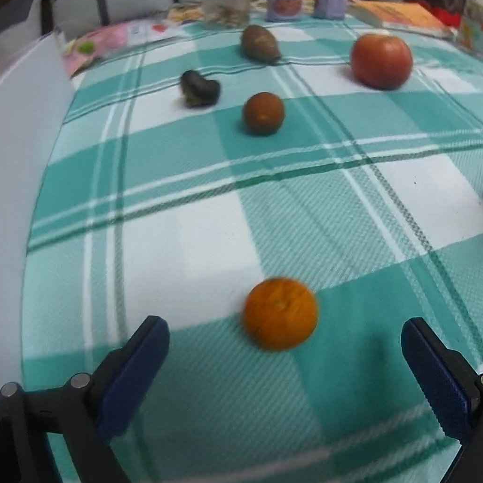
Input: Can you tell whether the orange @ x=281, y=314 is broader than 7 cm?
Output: no
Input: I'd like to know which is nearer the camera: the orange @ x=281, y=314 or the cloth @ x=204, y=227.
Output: the orange
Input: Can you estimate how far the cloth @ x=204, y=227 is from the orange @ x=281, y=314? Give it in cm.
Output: 7.6 cm
